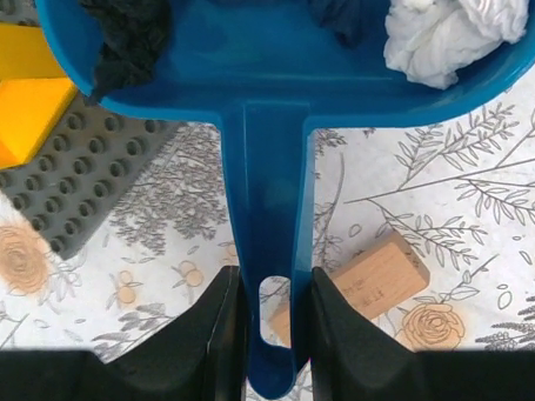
If columns are counted from the image's right edge, is the grey baseplate at (62, 189)'s column number minus the bright blue plastic dustpan at (259, 75)'s positive or negative?
positive
If the arm adds an item to the left end of the row formed by the grey baseplate at (62, 189) and the bright blue plastic dustpan at (259, 75), which one does it go next to, the bright blue plastic dustpan at (259, 75) or the grey baseplate at (62, 189)?
the grey baseplate
Assuming the dustpan handle at (262, 131) and the grey baseplate at (62, 189) were identical in real size, which would cover more pixels, the grey baseplate at (62, 189) or the dustpan handle at (262, 131)?
the dustpan handle
